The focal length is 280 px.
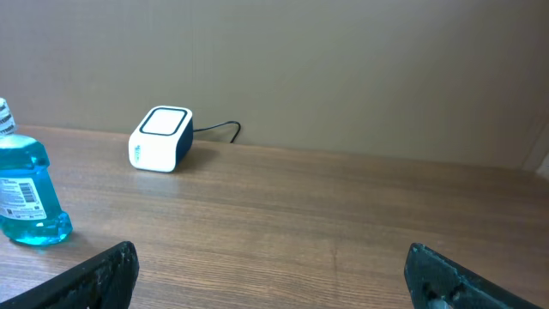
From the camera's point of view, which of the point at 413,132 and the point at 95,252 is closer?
the point at 95,252

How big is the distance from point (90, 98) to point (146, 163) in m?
0.281

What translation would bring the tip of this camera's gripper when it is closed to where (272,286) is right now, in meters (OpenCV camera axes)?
(0.001, 0.112, 0.213)

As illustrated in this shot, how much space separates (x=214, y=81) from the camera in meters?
0.605

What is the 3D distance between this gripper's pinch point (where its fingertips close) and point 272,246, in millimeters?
281

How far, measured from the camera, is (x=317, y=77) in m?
0.585

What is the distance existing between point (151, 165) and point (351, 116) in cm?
42.2

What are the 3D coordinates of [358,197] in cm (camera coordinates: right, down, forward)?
(14.9, 7.7, 48.1)

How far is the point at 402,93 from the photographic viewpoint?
58.6cm

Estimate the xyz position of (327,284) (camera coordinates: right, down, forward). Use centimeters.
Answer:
(6.3, 14.8, 31.4)

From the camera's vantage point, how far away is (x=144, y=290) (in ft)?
0.954

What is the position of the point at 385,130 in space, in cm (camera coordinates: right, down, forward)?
(25.5, -5.1, 62.3)

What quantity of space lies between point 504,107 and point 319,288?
0.574m

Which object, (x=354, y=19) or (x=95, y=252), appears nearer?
(x=95, y=252)

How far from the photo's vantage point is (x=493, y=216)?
457 millimetres

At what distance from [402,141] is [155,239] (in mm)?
542

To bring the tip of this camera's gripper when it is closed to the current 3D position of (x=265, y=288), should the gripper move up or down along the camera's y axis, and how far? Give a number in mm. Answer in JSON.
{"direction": "down", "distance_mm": 113}

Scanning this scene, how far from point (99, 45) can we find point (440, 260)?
70.8 cm

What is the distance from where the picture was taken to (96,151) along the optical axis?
1.869 ft

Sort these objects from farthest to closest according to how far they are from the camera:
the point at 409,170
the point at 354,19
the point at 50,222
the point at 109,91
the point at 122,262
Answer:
the point at 109,91 → the point at 409,170 → the point at 354,19 → the point at 50,222 → the point at 122,262

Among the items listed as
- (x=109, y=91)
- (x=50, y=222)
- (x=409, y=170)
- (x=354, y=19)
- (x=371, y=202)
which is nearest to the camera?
(x=50, y=222)

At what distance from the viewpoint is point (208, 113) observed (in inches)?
25.09

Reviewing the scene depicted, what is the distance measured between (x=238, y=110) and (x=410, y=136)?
1.282 feet

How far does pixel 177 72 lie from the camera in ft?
1.976

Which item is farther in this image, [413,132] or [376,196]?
[413,132]

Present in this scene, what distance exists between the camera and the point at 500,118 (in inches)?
23.29

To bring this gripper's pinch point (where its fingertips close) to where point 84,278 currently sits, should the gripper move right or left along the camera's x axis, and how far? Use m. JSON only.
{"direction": "left", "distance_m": 0.047}
